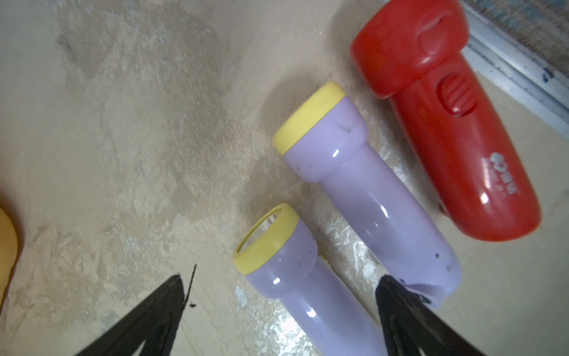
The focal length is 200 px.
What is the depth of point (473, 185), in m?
0.096
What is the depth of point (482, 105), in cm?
9.1
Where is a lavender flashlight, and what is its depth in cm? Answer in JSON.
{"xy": [319, 141], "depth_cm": 9.7}
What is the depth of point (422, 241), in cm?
10.2
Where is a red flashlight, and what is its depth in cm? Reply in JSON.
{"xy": [413, 67], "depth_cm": 9.1}
